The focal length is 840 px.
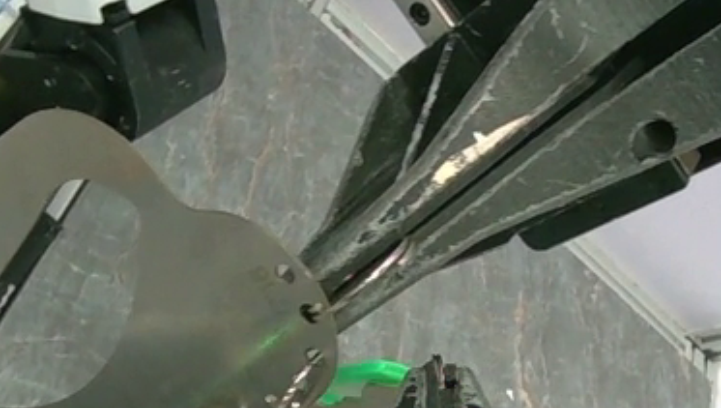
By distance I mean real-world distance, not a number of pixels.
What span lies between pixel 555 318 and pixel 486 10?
624mm

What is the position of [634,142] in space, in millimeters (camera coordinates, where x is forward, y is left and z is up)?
(159, -53, 12)

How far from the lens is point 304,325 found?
0.160 m

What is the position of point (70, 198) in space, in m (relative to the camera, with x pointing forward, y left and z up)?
(0.515, 0.168, 0.002)

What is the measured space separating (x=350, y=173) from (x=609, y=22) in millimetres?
68

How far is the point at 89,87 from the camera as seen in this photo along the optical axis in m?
0.402

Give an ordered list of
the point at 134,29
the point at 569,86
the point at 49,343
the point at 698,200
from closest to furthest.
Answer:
the point at 569,86 < the point at 134,29 < the point at 49,343 < the point at 698,200

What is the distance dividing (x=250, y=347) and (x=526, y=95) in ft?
0.239

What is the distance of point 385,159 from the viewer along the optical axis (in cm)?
18.8

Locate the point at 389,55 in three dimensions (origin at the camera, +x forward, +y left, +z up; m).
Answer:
(0.757, -0.028, 0.130)

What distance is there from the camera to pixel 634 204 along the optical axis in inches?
7.80

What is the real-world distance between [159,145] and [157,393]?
39.9cm

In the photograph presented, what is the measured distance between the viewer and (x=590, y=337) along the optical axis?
31.60 inches

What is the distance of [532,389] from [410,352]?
14.6 centimetres

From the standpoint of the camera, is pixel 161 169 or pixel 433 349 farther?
pixel 433 349

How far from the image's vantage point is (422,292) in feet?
2.211

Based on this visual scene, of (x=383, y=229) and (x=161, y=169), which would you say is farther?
(x=161, y=169)

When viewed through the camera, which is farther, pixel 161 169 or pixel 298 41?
pixel 298 41

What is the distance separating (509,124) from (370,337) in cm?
48.3

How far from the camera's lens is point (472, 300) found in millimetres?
711

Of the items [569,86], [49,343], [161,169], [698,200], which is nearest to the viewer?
[569,86]

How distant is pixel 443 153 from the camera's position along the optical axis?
159 mm

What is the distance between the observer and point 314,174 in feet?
2.109
